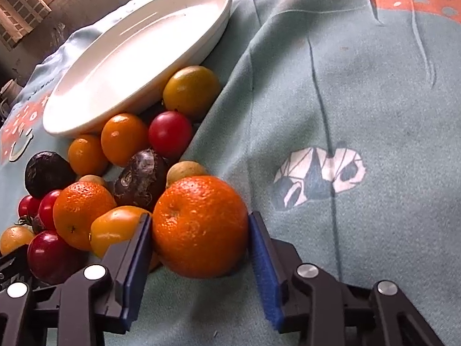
### Swinging the camera left or right would put the white plate located at (122, 71) closer to the centre of view. Which is it?
left

### Suppose a person claims the orange located at (200, 218) is farther from the lens than the yellow fruit located at (192, 89). Is that person right or wrong?
wrong

### Should a centred tool travel away from or towards the right side of the frame to grab the white plate located at (122, 71)?
away from

### When painting this scene from back to front, would the orange located at (200, 218) be painted after the yellow fruit located at (192, 89)?
yes

